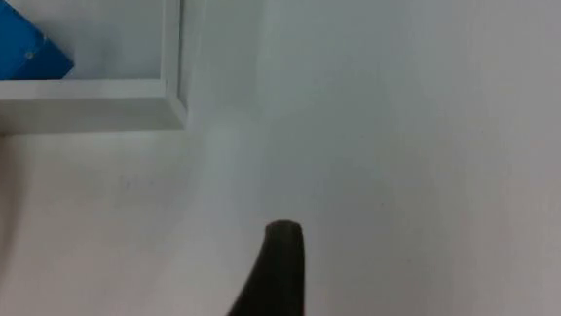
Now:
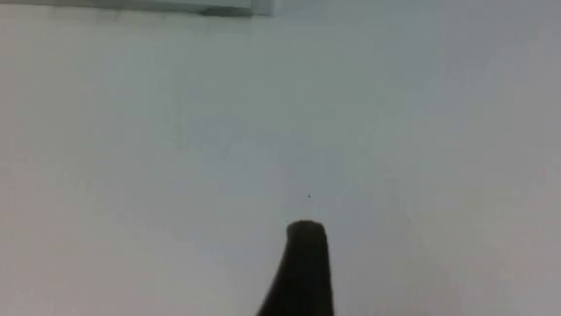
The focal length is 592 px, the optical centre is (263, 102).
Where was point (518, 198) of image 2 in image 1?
[534, 219]
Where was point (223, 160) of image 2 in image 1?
[178, 204]
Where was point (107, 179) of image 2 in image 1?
[40, 246]
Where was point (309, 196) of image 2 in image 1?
hidden
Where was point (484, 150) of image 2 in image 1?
[491, 156]
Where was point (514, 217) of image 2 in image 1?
[530, 247]
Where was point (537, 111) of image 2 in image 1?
[553, 94]
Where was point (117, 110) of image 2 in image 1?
[42, 147]
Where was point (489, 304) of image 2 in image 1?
out of view
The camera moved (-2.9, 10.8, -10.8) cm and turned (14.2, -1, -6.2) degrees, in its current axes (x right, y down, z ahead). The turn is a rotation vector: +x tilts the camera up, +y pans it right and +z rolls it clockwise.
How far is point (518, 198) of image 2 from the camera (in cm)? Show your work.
In image 1: (534, 219)
Lens distortion: small
With the camera's turn undone = (534, 219) rotated by (-14.2, 1, 6.2) degrees = (548, 418)
Disparity in y = 418 - 198 = 220 px
Pixels from centre = 418 - 102 = 316 px
Depth = (focal length * move down - pixels from centre * move ahead) / disparity = (592 * 10.8 - 316 * (-10.8)) / 220 = (6393.6 - (-3412.8)) / 220 = 9806.4 / 220 = 44.6 cm
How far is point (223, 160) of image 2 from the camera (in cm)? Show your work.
In image 1: (178, 204)
Lens distortion: small
With the camera's turn undone = (178, 204) rotated by (-14.2, 1, 6.2) degrees = (163, 354)
Disparity in y = 354 - 160 = 194 px
Pixels from centre = 354 - 102 = 252 px
Depth = (focal length * move down - pixels from centre * move ahead) / disparity = (592 * 10.8 - 252 * (-10.8)) / 194 = (6393.6 - (-2721.6)) / 194 = 9115.2 / 194 = 47.0 cm
